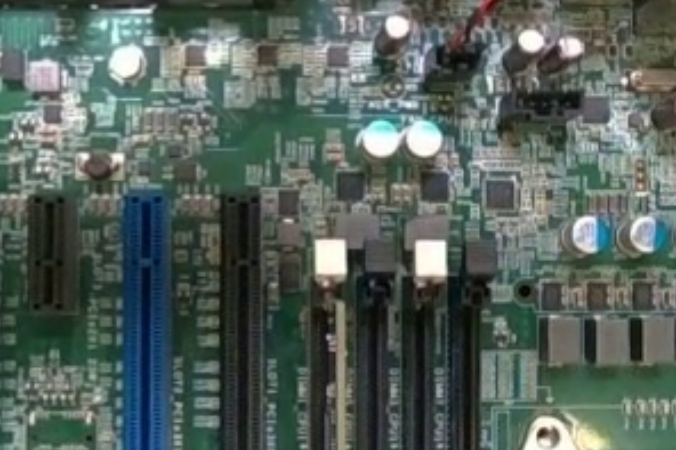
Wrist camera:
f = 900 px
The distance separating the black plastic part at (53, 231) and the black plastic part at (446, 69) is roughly 4 inches.
